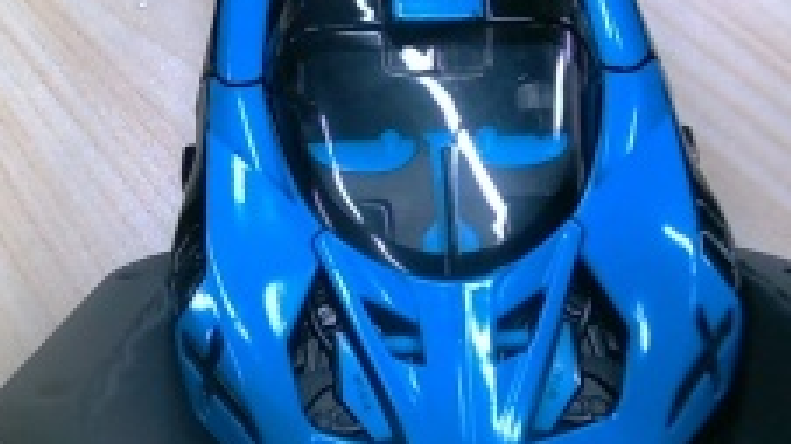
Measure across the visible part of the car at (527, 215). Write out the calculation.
True size ~ 5.7 cm
Endpoints: (183, 215), (719, 215)
Apparent size = 719 - 183 = 536 px
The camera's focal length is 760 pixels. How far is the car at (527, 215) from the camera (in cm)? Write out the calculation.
Depth = focal length * true size / apparent size = 760 * 5.7 / 536 = 8.1 cm
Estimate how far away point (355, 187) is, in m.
0.078
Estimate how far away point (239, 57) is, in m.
0.088
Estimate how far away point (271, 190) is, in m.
0.080
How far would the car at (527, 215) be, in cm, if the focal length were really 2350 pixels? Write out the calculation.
Depth = focal length * true size / apparent size = 2350 * 5.7 / 536 = 25.0 cm
